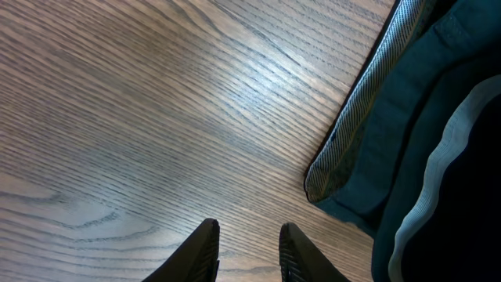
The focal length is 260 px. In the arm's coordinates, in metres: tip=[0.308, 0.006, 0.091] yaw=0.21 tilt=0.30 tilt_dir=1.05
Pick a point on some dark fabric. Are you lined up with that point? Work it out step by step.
Dark fabric: at (465, 31)
Spot straight below the gripper: (222, 156)
Offset right in the image ≈ 0.185 m
Offset up in the image ≈ 0.094 m
Image right, in the arm's axes = (cos(yaw), sin(yaw)) = (cos(0.21), sin(0.21)) = (0.978, 0.208)
Image up, in the arm's axes = (-sin(yaw), cos(yaw)) = (-0.208, 0.978)
Move = offset right * image right + offset up * image up = 0.185 * (0.978, 0.208) + 0.094 * (-0.208, 0.978) = (0.161, 0.130) m
Goal = tip + move = (0.308, 0.006) + (0.161, 0.130) = (0.469, 0.136) m
Distance to move = sqrt(0.161^2 + 0.130^2) = 0.207 m
Lined up (within 0.02 m)? 0.207 >= 0.02, so no
